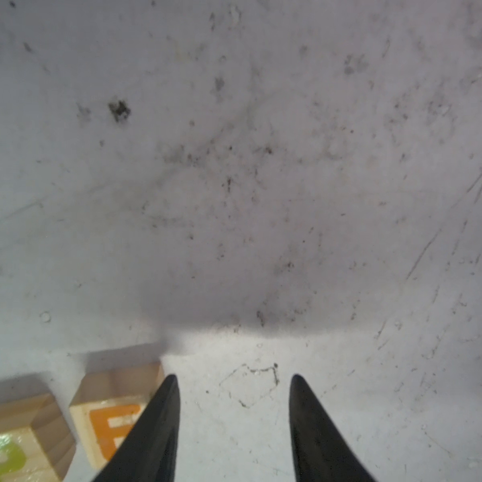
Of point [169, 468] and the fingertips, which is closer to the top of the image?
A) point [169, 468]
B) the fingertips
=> B
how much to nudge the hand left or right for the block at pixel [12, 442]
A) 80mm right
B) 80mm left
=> B
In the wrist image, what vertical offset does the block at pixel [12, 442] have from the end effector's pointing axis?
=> 15mm down
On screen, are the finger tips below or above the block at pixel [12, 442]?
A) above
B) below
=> A
